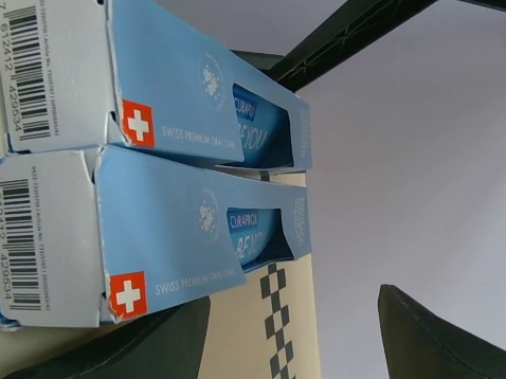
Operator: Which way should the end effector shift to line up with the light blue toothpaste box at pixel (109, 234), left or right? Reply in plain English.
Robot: Relative to the end effector, the light blue toothpaste box at pixel (109, 234) falls on the left.
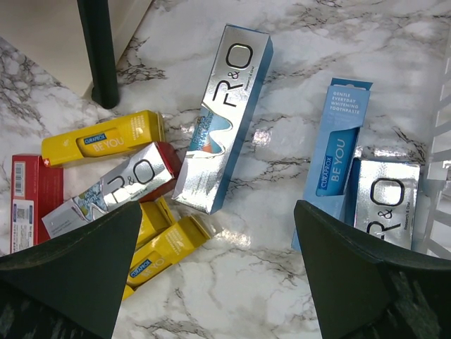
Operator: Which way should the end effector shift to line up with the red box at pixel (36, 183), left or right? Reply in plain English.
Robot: Relative to the end effector, the red box at pixel (36, 183) falls on the left.
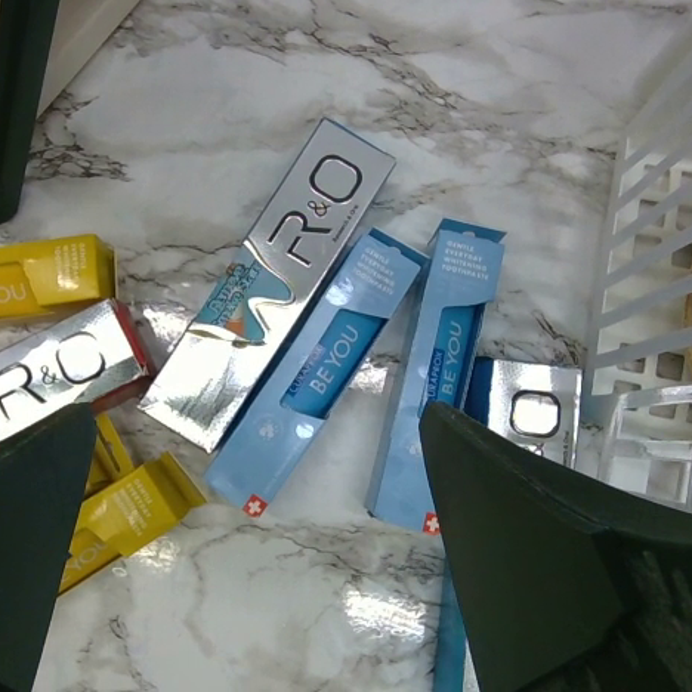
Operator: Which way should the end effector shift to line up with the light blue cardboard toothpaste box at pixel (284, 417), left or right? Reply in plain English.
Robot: Relative to the end effector, the light blue cardboard toothpaste box at pixel (284, 417) falls on the right.
